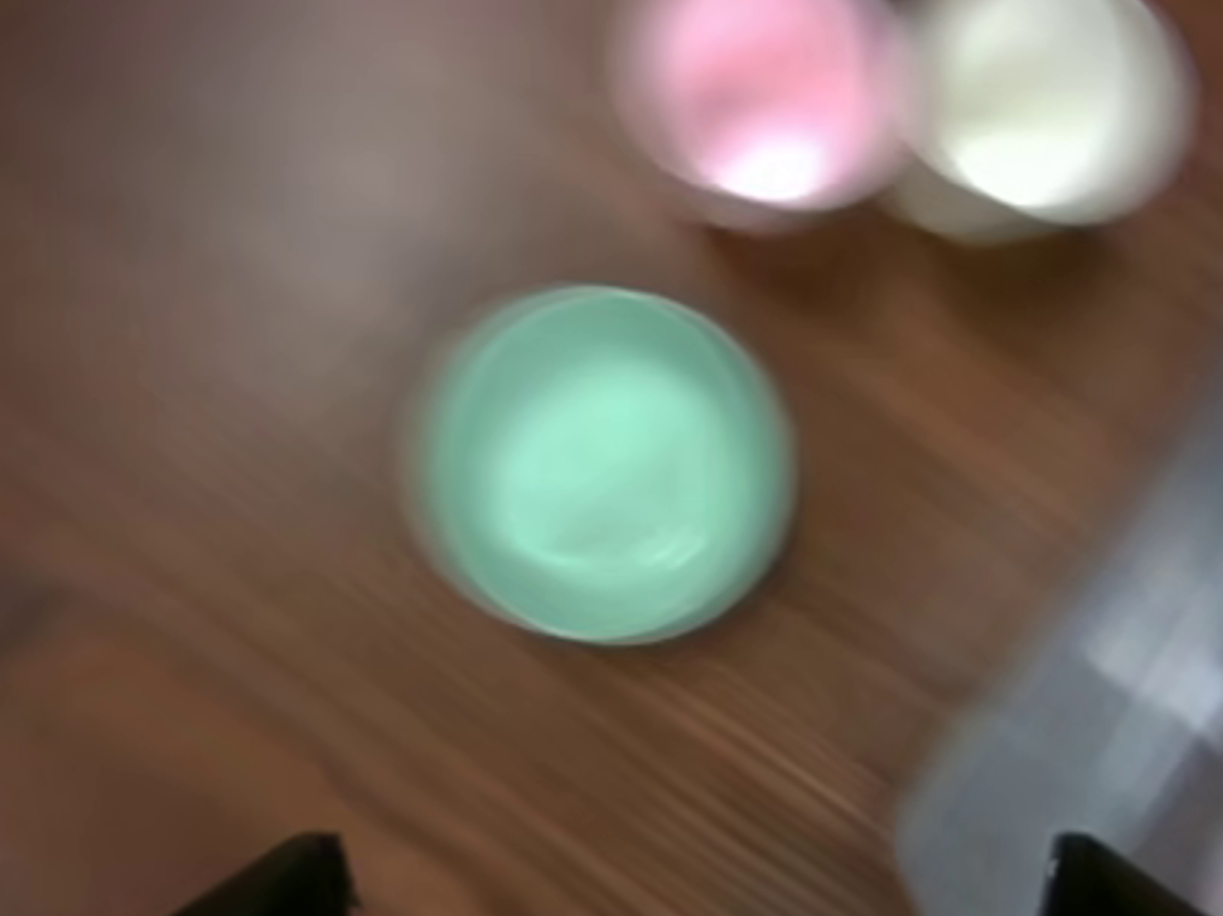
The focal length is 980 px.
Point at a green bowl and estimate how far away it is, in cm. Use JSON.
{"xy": [603, 459], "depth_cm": 37.4}
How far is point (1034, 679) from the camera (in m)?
0.396
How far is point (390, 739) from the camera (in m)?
0.376
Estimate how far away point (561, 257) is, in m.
0.370
